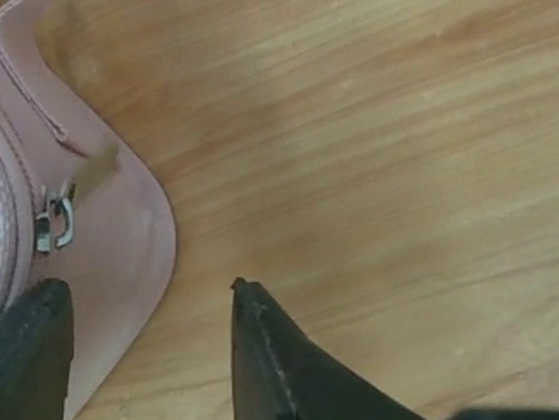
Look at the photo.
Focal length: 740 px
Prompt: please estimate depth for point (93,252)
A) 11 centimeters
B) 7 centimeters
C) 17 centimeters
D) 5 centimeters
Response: C

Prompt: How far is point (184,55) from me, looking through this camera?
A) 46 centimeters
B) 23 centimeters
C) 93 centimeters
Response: B

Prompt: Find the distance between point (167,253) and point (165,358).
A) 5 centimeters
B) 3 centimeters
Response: B

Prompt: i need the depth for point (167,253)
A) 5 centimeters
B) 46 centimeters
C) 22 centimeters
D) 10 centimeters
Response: C

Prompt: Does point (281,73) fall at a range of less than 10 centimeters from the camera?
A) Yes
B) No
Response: B

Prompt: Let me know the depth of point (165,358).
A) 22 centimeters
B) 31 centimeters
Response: A

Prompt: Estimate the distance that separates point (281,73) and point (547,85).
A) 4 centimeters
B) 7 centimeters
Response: B

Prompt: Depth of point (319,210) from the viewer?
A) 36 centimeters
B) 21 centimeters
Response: B

